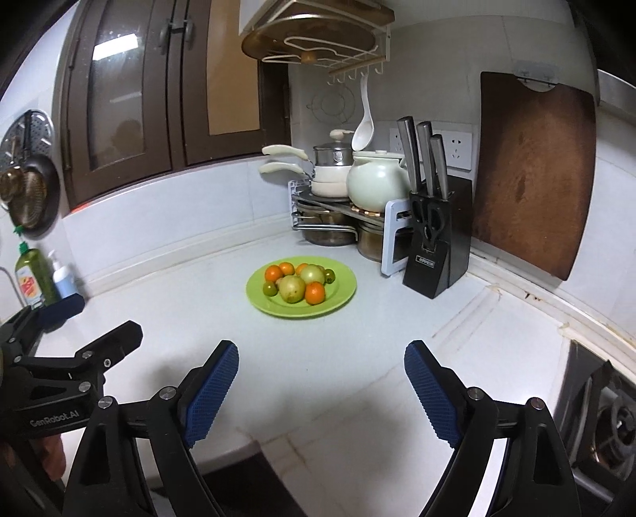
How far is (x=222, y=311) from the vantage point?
437 mm

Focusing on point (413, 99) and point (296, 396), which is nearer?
point (296, 396)

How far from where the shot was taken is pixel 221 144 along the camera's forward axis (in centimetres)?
62.5

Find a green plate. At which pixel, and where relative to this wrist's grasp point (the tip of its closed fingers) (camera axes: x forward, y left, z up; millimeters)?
[342, 296], offset (314, -37, -6)

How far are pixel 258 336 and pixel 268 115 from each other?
0.679 metres

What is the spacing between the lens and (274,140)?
71.3 centimetres

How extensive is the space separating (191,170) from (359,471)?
2.436 feet

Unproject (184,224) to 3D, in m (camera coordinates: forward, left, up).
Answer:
(0.604, 0.387, 0.138)

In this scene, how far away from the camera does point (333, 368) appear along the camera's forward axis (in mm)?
323

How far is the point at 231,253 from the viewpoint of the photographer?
66.2 cm

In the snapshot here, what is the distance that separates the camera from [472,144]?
0.414m

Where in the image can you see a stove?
(604,418)

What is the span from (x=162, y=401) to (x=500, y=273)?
613 mm

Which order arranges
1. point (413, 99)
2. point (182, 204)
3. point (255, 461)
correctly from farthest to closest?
point (182, 204) > point (413, 99) > point (255, 461)

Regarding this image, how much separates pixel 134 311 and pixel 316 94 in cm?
77.3

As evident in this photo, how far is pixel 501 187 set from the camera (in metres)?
0.381

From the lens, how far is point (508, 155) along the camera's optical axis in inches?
13.39

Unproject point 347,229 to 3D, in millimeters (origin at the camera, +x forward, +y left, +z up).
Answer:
(606, -65, 110)

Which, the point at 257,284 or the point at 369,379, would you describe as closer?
the point at 369,379
